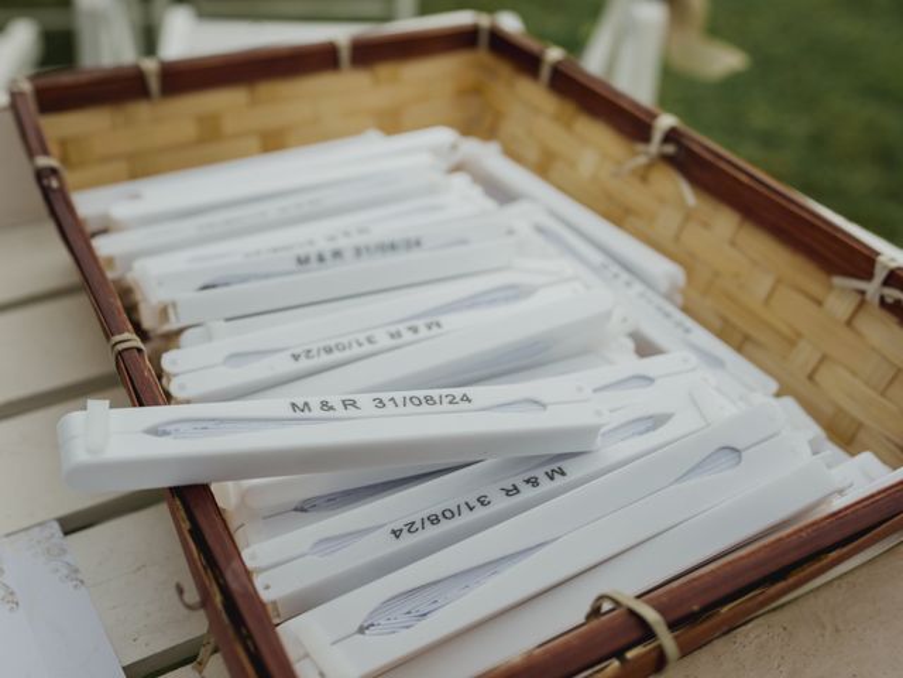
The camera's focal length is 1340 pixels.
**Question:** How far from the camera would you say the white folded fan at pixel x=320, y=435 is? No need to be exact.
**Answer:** Relative to the camera, the white folded fan at pixel x=320, y=435 sits at a depth of 499 millimeters.

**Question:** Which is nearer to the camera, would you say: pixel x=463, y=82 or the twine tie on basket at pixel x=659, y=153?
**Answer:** Measured from the camera, the closer of pixel x=463, y=82 and the twine tie on basket at pixel x=659, y=153 is the twine tie on basket at pixel x=659, y=153.

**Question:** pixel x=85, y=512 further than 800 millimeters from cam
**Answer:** no

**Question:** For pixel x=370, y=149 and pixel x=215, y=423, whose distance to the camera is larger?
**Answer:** Between pixel x=370, y=149 and pixel x=215, y=423, the more distant from the lens is pixel x=370, y=149.

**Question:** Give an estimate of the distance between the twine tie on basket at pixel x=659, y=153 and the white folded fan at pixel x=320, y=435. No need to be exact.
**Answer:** The vector from the twine tie on basket at pixel x=659, y=153 to the white folded fan at pixel x=320, y=435 has a length of 278 millimeters.

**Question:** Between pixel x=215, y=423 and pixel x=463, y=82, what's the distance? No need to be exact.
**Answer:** Going straight from pixel x=215, y=423 to pixel x=463, y=82 covers 380 millimeters.

